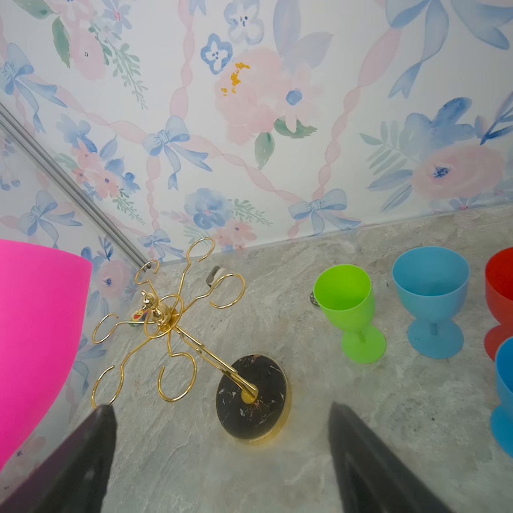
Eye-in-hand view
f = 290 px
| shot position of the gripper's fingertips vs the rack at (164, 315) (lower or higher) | lower |
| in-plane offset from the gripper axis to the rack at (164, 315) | left: 8 centimetres; down: 15 centimetres |
